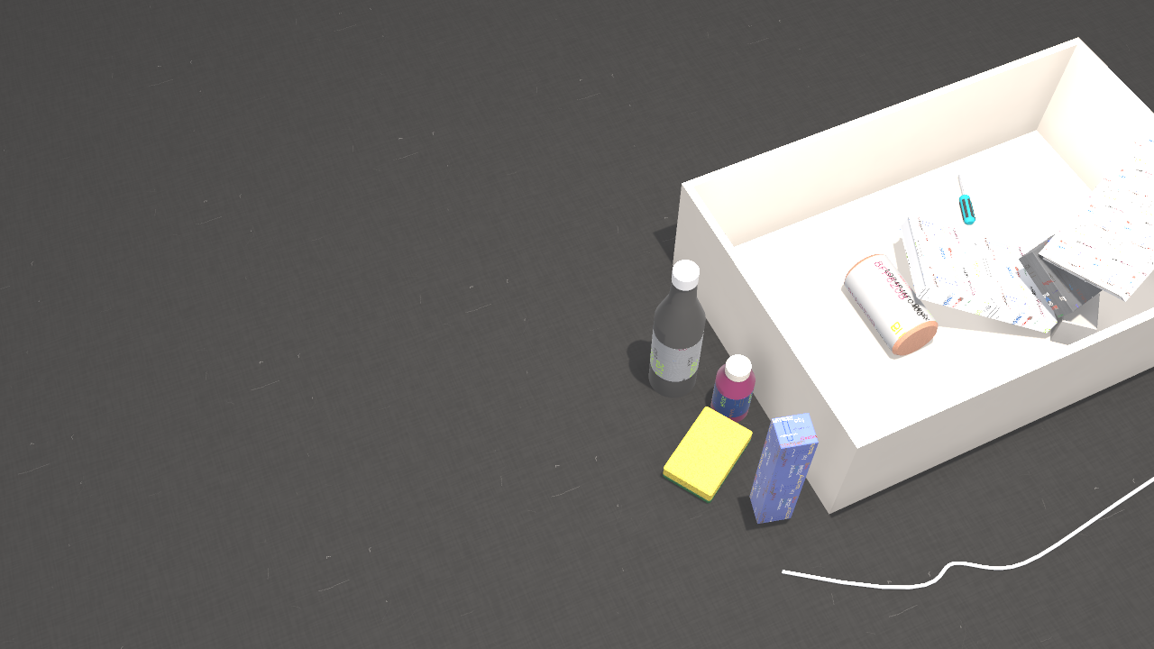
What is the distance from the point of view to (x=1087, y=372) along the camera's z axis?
4.552 ft

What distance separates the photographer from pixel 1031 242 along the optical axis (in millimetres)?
1596

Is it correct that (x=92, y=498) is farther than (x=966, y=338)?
No

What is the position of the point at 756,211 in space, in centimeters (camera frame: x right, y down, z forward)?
(23.7, -14.9, 154.6)

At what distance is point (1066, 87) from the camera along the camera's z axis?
1.617 meters

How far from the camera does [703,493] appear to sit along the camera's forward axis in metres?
1.377

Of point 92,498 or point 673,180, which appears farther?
point 673,180

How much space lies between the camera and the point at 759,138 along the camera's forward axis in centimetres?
170.4

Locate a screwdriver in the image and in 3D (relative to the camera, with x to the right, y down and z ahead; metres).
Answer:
[966,206], at (0.534, -0.162, 1.611)

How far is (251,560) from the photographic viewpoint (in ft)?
4.442

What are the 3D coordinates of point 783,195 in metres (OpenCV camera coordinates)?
(0.271, -0.170, 1.543)

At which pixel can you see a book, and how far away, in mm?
[1112,227], 1389 mm

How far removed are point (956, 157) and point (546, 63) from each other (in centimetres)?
61.8

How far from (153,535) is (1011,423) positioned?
1.026 meters

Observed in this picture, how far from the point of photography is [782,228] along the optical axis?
161.0cm

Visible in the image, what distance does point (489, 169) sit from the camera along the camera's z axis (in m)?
1.673

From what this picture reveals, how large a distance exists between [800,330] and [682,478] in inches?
10.85

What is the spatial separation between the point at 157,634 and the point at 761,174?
0.898 meters

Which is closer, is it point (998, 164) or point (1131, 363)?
point (1131, 363)
